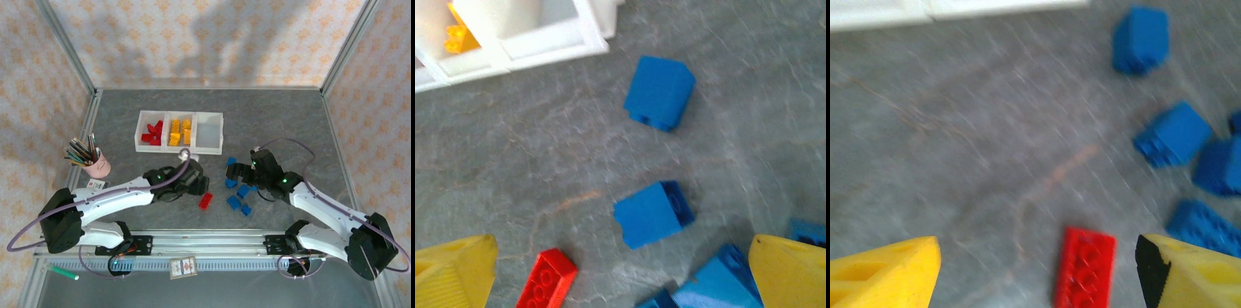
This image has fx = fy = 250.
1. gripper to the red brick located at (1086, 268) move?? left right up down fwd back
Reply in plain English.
Looks like 3.5 centimetres right, 7.4 centimetres down and 5.3 centimetres forward.
